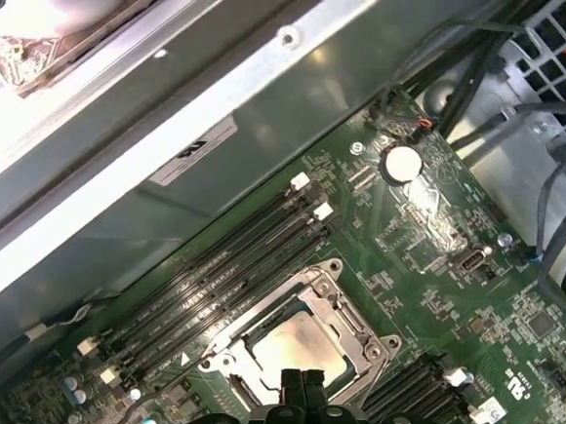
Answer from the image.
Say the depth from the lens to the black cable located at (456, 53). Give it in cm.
roughly 23.8 centimeters

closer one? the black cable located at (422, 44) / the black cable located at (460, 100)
the black cable located at (422, 44)

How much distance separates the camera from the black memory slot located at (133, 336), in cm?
roughly 22.3 centimeters

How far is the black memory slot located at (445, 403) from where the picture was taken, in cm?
roughly 21.6 centimeters

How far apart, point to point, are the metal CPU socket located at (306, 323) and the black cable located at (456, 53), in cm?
roughly 18.9 centimeters

